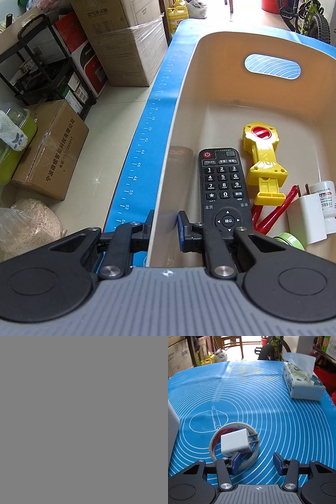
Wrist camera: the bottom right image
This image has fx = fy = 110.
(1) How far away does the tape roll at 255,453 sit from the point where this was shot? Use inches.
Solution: approx. 6.2 in
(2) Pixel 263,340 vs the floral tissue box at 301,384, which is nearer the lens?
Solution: the floral tissue box at 301,384
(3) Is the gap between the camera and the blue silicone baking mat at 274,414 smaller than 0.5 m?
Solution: yes
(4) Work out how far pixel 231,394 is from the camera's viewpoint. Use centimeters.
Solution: approx. 27.6 cm
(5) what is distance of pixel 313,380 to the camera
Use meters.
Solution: approx. 0.226 m
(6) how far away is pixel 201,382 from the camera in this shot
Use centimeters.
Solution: approx. 33.6 cm
